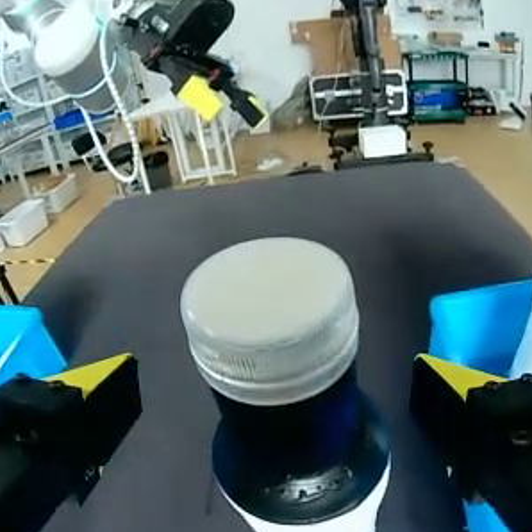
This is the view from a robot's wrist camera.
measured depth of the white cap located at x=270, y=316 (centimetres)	7.3
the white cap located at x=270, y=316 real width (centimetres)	3.7
